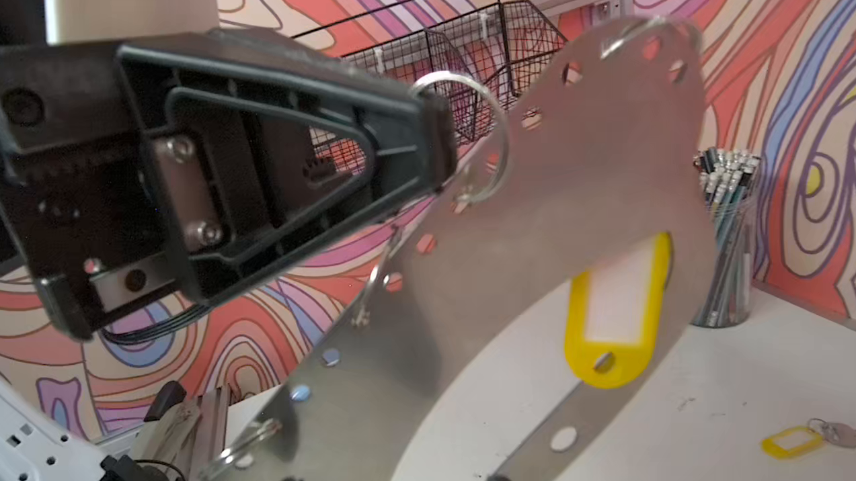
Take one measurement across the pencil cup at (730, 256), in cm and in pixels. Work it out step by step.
Physical size ~ 14.7 cm
Opposite edges: (718, 327), (740, 199)
Size in pixels = sqrt((740 - 718)**2 + (327 - 199)**2) = 130 px
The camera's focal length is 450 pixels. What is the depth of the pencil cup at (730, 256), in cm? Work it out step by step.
Distance = focal length * physical size / size in pixels = 450 * 14.7 / 130 = 50.9 cm
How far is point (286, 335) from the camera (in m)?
0.714
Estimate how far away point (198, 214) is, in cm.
11.9
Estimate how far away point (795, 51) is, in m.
0.498
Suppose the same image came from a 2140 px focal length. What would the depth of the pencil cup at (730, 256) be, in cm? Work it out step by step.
Distance = focal length * physical size / size in pixels = 2140 * 14.7 / 130 = 242.0 cm
